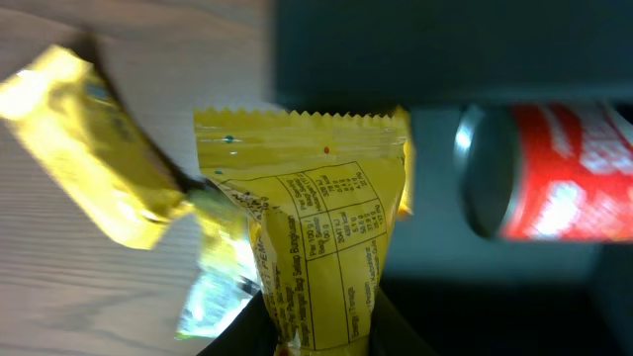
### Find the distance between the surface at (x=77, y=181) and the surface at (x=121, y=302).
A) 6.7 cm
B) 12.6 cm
B)

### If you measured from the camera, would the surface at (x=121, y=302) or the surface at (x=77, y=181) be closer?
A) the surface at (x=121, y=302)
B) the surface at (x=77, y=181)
B)

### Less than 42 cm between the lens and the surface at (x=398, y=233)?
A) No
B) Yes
B)

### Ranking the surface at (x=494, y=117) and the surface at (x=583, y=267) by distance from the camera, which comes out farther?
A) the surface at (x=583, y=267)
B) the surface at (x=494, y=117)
A)

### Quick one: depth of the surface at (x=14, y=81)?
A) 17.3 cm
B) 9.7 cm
A)

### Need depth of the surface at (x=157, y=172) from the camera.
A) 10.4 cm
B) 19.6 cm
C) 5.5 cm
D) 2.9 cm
B)

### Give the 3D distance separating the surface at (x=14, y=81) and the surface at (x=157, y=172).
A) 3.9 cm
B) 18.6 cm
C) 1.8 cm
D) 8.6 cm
D)

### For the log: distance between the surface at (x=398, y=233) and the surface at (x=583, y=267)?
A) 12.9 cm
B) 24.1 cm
A)

